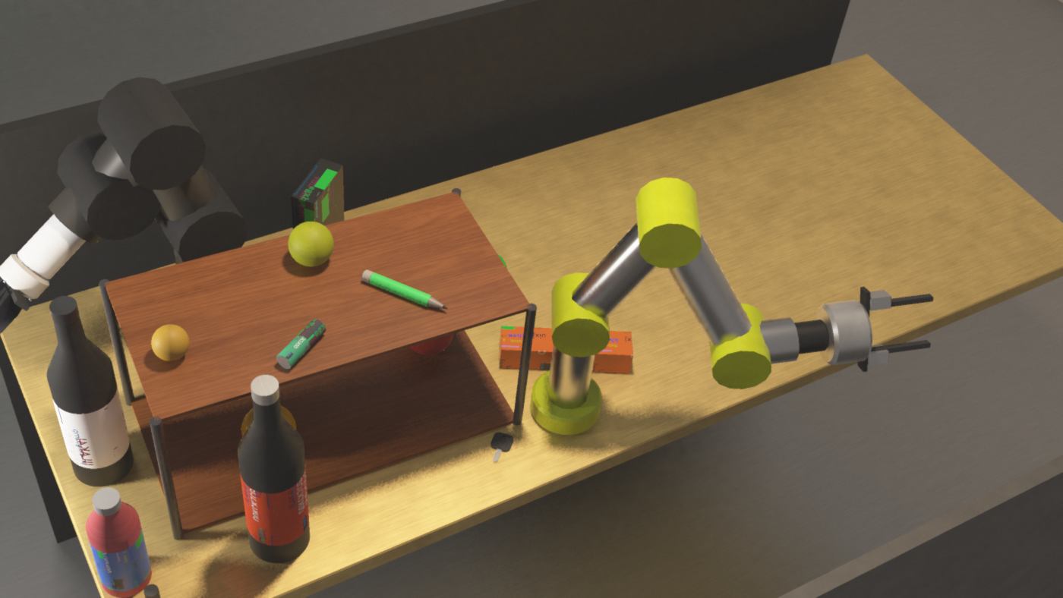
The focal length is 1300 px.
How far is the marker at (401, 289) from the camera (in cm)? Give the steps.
Real size ≈ 11.8 cm
Opposite edges: (362, 274), (447, 308)
Size in the image = √((447 - 362)² + (308 - 274)²) = 92 px
Distance from the camera = focal length × real size / size in the image = 1300 × 11.8 / 92 = 166.7 cm
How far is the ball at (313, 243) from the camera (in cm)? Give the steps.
Real size ≈ 5.5 cm
Opposite edges: (288, 243), (333, 243)
Size in the image = 333 - 288 = 45 px
Distance from the camera = focal length × real size / size in the image = 1300 × 5.5 / 45 = 158.9 cm
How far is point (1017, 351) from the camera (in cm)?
295.4
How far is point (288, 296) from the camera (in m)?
1.61
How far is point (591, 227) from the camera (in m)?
2.08
